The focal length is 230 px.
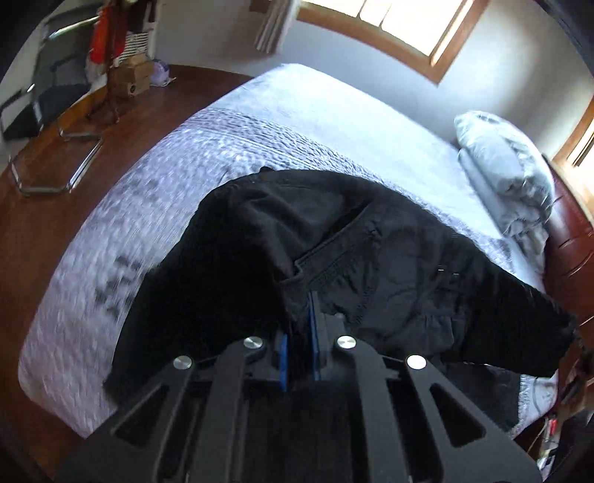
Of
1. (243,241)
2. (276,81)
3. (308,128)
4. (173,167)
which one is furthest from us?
(276,81)

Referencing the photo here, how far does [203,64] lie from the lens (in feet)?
5.360

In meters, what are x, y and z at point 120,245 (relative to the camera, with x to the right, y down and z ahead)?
(-0.259, 0.001, 0.258)

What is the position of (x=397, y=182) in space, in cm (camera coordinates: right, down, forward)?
(26.9, -17.0, 56.7)

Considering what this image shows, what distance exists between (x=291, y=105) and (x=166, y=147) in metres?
0.442

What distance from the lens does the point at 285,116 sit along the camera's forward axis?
568 millimetres

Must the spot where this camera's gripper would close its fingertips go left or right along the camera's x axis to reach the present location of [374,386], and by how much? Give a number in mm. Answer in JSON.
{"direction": "right", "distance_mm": 22}

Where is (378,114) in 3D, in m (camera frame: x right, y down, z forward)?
(0.396, -0.640, 0.948)

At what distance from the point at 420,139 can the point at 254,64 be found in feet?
5.411

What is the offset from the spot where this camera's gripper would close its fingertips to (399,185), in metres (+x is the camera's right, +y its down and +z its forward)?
(0.272, -0.192, 0.428)

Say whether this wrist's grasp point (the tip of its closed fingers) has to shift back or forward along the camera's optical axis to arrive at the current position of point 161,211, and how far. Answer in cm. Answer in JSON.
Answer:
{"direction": "forward", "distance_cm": 18.1}

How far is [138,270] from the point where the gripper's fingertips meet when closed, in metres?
0.249

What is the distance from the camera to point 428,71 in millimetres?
1348

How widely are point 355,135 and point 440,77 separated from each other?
173.7 centimetres

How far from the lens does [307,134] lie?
1.766 feet

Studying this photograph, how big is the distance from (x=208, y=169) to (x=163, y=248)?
0.510ft

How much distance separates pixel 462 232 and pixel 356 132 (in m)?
0.472

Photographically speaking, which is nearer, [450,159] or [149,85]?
[450,159]

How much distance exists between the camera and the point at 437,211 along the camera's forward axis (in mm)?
563

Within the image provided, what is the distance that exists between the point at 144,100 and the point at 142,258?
183.5 cm

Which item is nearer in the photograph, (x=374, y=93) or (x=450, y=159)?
(x=450, y=159)

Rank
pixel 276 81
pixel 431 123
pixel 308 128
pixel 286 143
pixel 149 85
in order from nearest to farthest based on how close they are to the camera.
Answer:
1. pixel 286 143
2. pixel 308 128
3. pixel 276 81
4. pixel 149 85
5. pixel 431 123

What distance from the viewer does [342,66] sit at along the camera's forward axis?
1513mm

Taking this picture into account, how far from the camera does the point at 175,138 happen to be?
39.0cm

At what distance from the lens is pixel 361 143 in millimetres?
640

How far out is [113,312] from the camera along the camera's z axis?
0.207m
